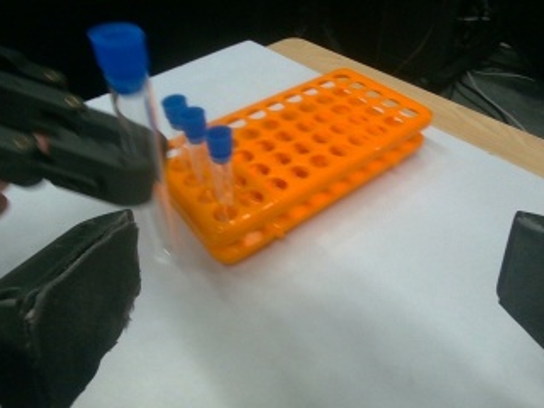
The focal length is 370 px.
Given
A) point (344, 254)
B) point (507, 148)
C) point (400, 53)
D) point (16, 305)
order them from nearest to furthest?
point (16, 305) < point (344, 254) < point (507, 148) < point (400, 53)

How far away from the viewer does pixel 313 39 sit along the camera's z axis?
1525mm

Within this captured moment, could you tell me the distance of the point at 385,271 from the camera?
0.280 metres

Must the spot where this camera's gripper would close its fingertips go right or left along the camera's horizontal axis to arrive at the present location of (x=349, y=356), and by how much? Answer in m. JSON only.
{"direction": "right", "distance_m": 0.039}

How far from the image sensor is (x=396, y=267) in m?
0.281

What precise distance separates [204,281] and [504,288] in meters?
0.228

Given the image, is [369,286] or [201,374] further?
[369,286]

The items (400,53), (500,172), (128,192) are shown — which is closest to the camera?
(128,192)

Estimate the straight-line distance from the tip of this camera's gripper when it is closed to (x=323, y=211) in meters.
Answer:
0.216

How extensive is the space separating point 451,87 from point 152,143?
6.009 feet

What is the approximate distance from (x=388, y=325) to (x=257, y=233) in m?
0.113

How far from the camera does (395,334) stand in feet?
0.804

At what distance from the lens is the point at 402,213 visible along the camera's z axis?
31.9 centimetres

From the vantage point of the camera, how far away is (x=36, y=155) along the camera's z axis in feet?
0.457

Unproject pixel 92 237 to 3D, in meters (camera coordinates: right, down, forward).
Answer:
(-0.035, 0.006, 0.072)

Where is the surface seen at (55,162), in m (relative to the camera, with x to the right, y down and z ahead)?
(-0.082, -0.016, 0.142)

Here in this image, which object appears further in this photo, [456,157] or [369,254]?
[456,157]

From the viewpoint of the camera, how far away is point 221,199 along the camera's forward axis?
25.0 centimetres

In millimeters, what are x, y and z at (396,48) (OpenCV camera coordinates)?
(495, -616, 1445)

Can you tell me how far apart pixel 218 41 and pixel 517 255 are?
1349mm

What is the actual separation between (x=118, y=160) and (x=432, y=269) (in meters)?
0.236

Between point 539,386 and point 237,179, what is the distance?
240mm

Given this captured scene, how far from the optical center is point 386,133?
322 mm

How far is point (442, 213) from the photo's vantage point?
317mm

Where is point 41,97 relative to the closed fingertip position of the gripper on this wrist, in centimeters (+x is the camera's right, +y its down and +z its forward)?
(-11.2, -5.3, 5.0)

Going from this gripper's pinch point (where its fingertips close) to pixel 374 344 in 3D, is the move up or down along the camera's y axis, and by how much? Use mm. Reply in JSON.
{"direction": "down", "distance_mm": 86}

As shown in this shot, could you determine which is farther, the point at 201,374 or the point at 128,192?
the point at 201,374
